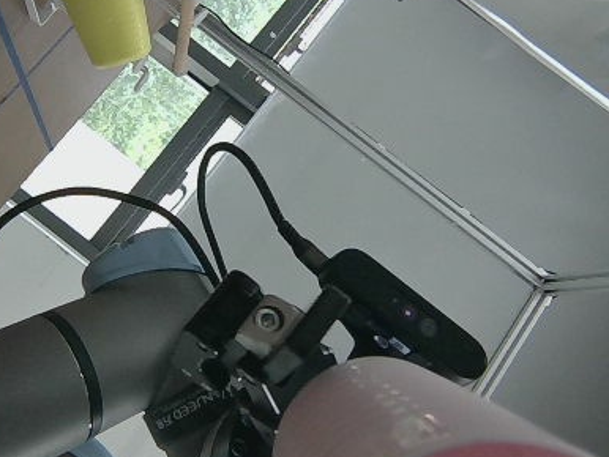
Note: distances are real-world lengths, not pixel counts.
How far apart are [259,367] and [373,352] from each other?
0.129 m

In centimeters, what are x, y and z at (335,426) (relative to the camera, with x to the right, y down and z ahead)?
(0.7, 4.4, 16.9)

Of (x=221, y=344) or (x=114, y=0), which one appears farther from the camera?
(x=114, y=0)

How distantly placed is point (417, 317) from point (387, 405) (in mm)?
206

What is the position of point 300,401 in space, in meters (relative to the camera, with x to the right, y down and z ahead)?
(-0.001, 0.046, 0.198)

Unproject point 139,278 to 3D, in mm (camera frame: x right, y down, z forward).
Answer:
(-103, 31, 456)

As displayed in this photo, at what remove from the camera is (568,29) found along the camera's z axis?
2809mm

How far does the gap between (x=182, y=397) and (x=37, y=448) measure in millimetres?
85

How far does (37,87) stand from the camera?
3.265 ft

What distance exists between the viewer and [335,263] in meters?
0.365

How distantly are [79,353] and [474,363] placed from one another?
0.211 meters

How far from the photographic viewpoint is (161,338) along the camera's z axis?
0.436 m

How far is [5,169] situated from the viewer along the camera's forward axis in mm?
1133

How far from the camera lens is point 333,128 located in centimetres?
144.4

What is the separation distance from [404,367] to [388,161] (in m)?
1.281

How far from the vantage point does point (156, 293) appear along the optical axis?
17.71 inches

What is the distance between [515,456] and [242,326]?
0.365ft

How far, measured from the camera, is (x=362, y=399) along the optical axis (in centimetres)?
17.3

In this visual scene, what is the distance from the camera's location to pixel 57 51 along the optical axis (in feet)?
3.187
